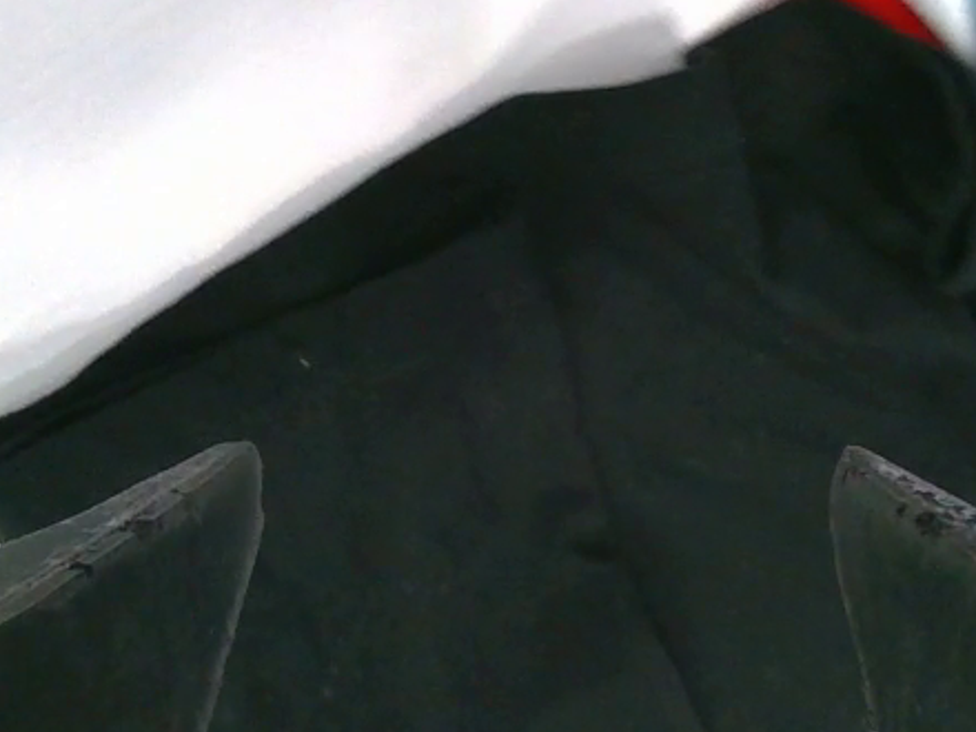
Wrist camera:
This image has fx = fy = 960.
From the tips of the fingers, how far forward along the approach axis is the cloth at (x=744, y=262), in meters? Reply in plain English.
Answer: 0.096 meters along the approach axis.
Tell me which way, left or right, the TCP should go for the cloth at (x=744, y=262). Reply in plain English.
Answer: Right, judging by the image.
